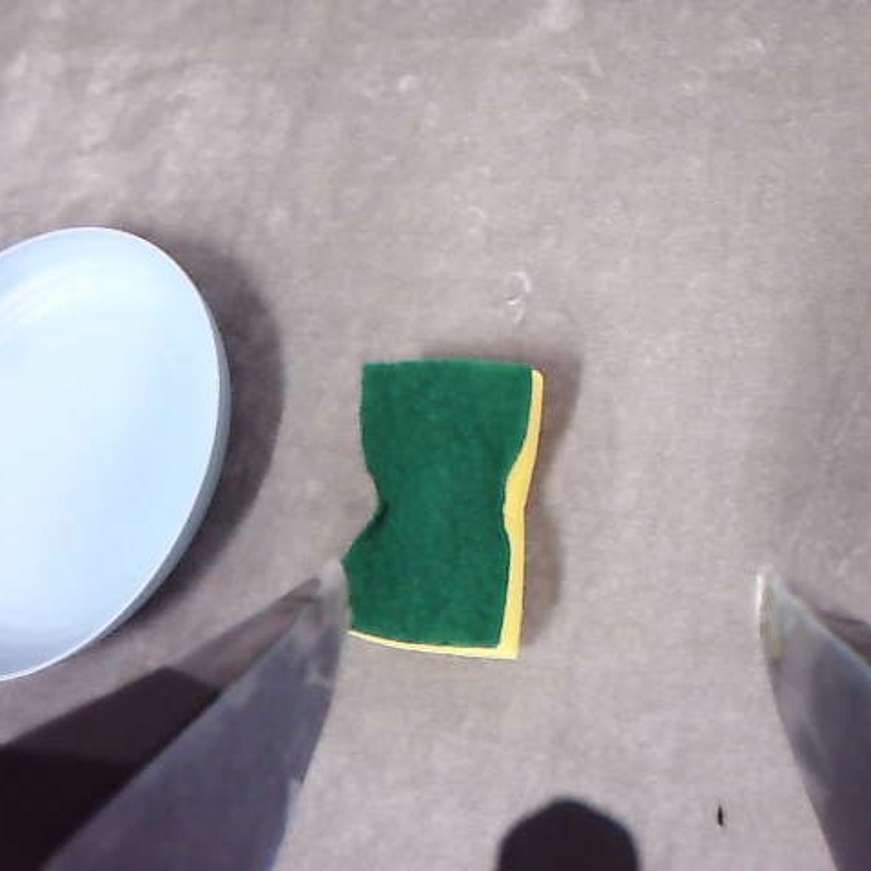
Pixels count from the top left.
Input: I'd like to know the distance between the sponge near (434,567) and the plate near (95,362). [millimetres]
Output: ~214 millimetres
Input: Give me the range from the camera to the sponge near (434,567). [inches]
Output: 11 inches, roughly.
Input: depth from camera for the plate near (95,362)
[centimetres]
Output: About 38 centimetres.
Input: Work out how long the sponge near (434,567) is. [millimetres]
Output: It's about 100 millimetres long.
